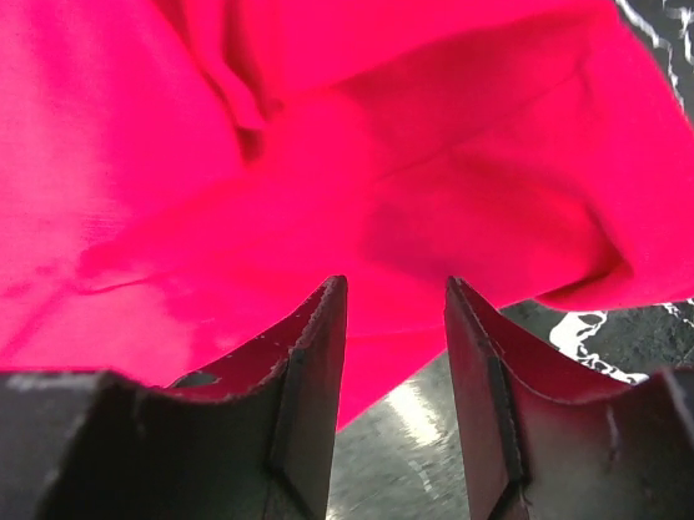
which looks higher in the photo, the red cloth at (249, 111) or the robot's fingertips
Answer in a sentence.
In the photo, the red cloth at (249, 111) appears higher than the robot's fingertips.

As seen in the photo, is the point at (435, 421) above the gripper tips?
No.

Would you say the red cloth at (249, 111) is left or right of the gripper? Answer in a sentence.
The answer is left.

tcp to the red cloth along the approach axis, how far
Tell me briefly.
51mm.

